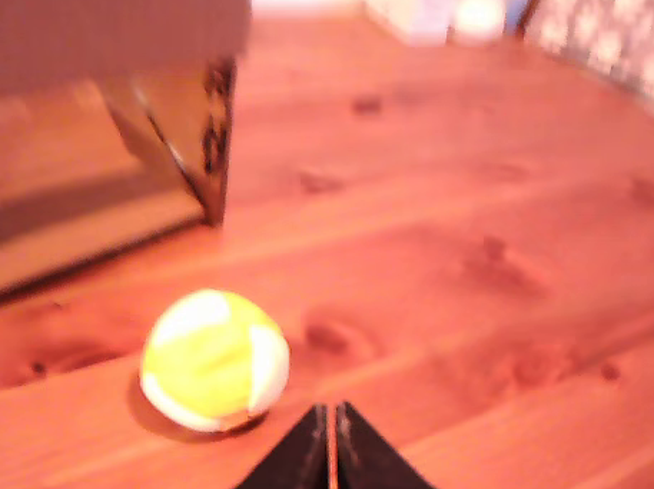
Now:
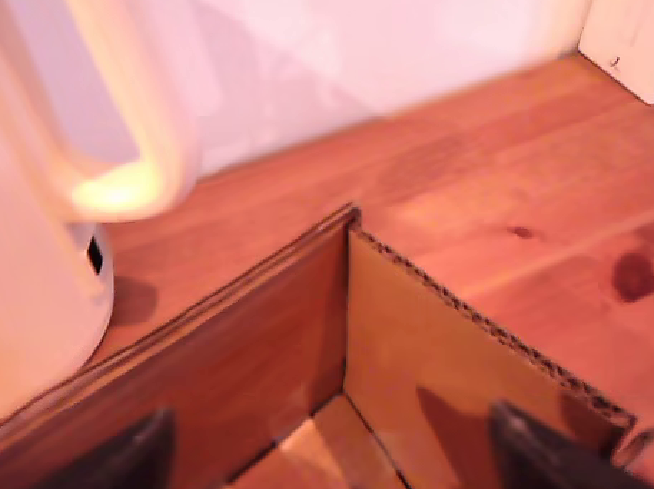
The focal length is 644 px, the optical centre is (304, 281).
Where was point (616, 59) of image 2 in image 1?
[387, 3]
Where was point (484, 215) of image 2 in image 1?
[268, 63]
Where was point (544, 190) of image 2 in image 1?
[318, 60]
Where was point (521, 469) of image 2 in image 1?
on the gripper
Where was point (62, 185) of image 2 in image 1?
out of view
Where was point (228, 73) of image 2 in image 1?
out of view
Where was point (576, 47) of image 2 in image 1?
out of view
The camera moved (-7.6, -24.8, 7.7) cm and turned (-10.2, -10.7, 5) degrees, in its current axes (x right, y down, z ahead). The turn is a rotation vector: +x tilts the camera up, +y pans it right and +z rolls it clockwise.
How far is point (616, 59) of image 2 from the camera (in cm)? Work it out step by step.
In image 1: (387, 3)
Lens distortion: small
With the camera's turn undone = (387, 3) rotated by (10.2, 10.7, -5) degrees = (495, -175)
Disparity in y = -175 - 59 = -234 px
Pixels from centre = -175 - 281 = -456 px
Depth = (focal length * move down - pixels from centre * move ahead) / disparity = (644 * (-24.8) - (-456) * 7.7) / (-234) = (-15971.2 - (-3511.2)) / (-234) = -12460 / (-234) = 53.2 cm
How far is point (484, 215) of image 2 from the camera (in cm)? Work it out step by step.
In image 1: (268, 63)
Lens distortion: small
With the camera's turn undone = (268, 63) rotated by (10.2, 10.7, -5) degrees = (365, -77)
Disparity in y = -77 - 215 = -292 px
Pixels from centre = -77 - 281 = -358 px
Depth = (focal length * move down - pixels from centre * move ahead) / disparity = (644 * (-24.8) - (-358) * 7.7) / (-292) = (-15971.2 - (-2756.6)) / (-292) = -13214.6 / (-292) = 45.3 cm
